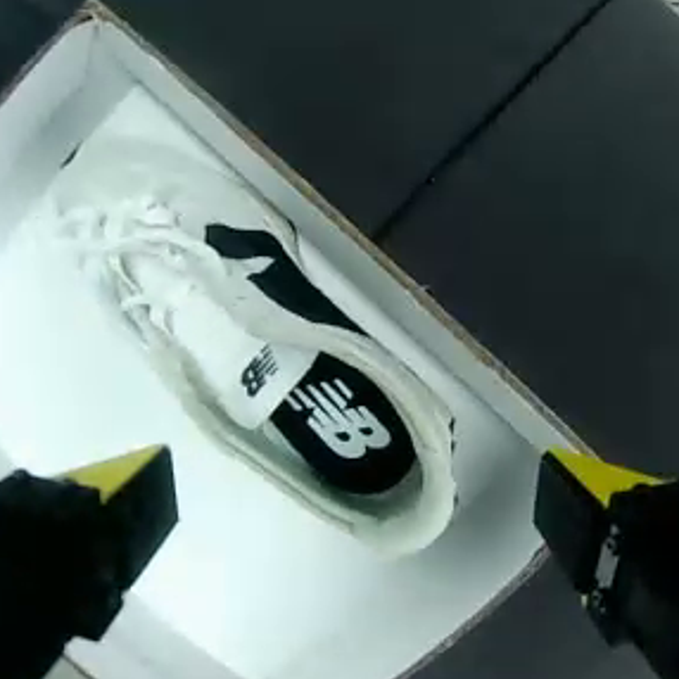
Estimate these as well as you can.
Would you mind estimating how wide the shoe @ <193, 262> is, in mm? 86 mm
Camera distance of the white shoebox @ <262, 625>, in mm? 288 mm
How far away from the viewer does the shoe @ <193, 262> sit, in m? 0.228 m
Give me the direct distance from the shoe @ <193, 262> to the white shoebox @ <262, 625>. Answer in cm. 25.9 cm
